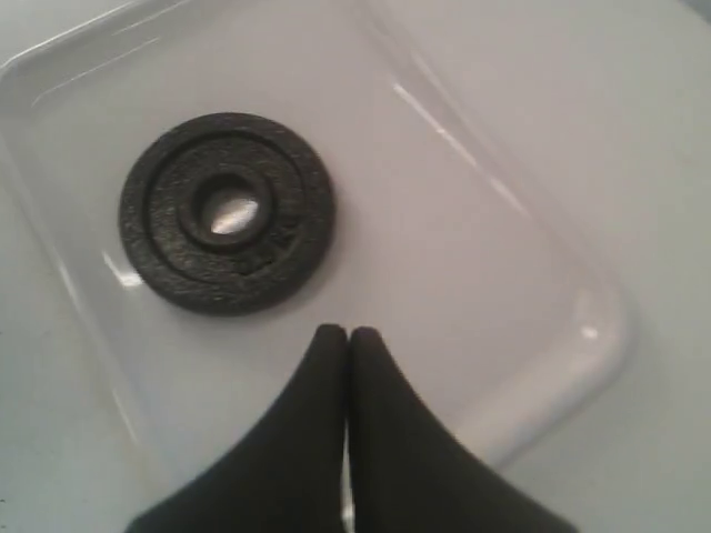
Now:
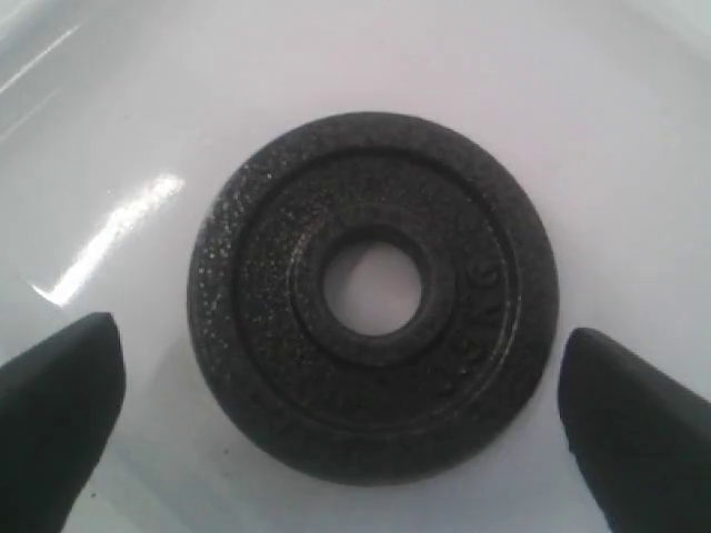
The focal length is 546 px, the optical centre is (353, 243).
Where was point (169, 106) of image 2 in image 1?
[175, 98]
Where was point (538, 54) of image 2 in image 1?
[404, 122]
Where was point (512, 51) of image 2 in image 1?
[389, 116]
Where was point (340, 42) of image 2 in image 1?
[287, 86]
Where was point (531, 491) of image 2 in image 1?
[286, 363]
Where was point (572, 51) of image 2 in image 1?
[427, 125]
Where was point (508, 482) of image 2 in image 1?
[275, 354]
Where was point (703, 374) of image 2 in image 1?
[418, 334]
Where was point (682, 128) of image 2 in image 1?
[476, 189]
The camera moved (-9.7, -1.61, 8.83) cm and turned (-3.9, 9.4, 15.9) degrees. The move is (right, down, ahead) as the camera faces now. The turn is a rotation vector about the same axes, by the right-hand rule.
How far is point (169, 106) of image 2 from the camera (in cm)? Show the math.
Match in image 1: (175, 98)
Lens distortion: small
With the camera's turn undone = (175, 98) rotated by (3.9, -9.4, -15.9) degrees = (23, 118)
Parallax in x = 23 - 169 = -146 px
Pixels from centre = 23 - 353 = -330 px
Depth = (focal length * move right - pixels from centre * move ahead) / parallax = (546 * (-9.7) - (-330) * 8.83) / (-146) = (-5296.2 - (-2913.9)) / (-146) = -2382.3 / (-146) = 16.3 cm
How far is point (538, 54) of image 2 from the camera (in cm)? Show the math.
Match in image 1: (404, 122)
Lens distortion: small
With the camera's turn undone = (404, 122) rotated by (3.9, -9.4, -15.9) degrees = (274, 85)
Parallax in x = 274 - 538 = -264 px
Pixels from centre = 274 - 353 = -79 px
Depth = (focal length * move right - pixels from centre * move ahead) / parallax = (546 * (-9.7) - (-79) * 8.83) / (-264) = (-5296.2 - (-697.57)) / (-264) = -4598.63 / (-264) = 17.4 cm
